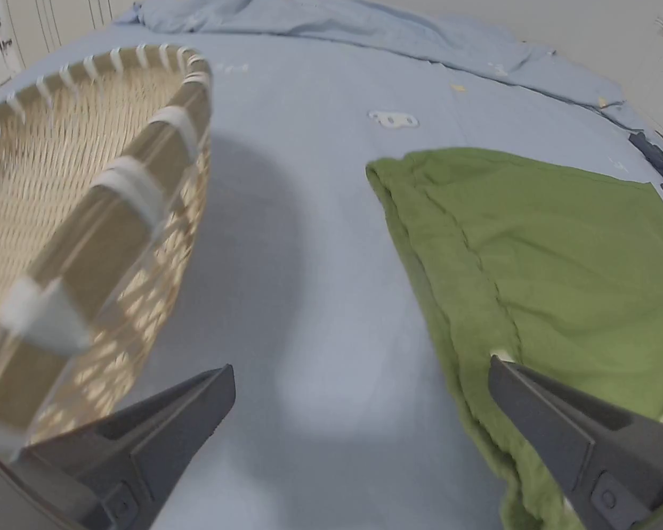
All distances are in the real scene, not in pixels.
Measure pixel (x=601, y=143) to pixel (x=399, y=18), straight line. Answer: About 46.2 centimeters.
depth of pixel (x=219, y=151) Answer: About 19.8 centimeters.
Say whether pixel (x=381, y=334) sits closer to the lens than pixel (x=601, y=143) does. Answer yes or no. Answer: Yes.
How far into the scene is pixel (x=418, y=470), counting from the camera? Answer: About 10.2 centimeters.
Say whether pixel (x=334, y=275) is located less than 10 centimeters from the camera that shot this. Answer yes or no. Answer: No.
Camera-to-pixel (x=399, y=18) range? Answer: About 40.8 centimeters.
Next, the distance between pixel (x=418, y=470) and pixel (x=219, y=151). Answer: About 23.6 centimeters.
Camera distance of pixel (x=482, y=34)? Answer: About 43.9 centimeters.
